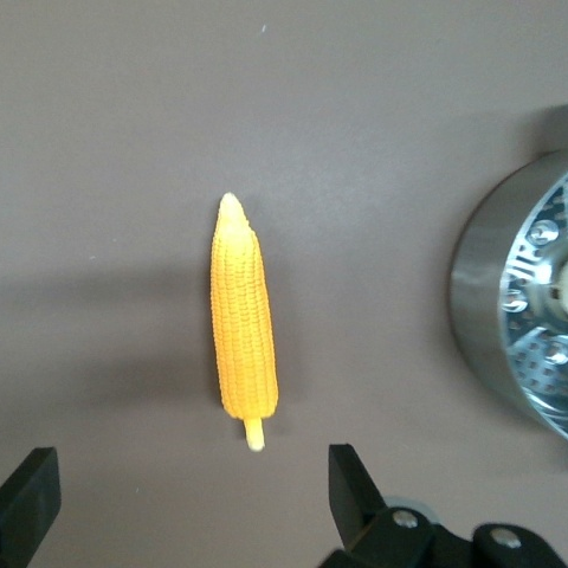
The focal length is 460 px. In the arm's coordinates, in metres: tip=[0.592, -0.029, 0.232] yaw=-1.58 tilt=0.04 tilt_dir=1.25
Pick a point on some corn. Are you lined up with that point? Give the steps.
Corn: at (244, 348)
Going straight down, the gripper lands at: (218, 335)
Offset right in the image ≈ 0.020 m
Offset up in the image ≈ -0.009 m
Image right, in the arm's axes = (cos(yaw), sin(yaw)) = (cos(-1.58), sin(-1.58)) = (-0.009, -1.000)
Image up, in the arm's axes = (-sin(yaw), cos(yaw)) = (1.000, -0.009)
Move = offset right * image right + offset up * image up = 0.020 * (-0.009, -1.000) + (-0.009) * (1.000, -0.009) = (-0.009, -0.020) m
Target = tip + move = (0.592, -0.029) + (-0.009, -0.020) = (0.583, -0.049) m
Length of the move = sqrt((-0.009)^2 + (-0.020)^2) = 0.022 m
Lined up (within 0.02 m)? 0.022 >= 0.02, so no
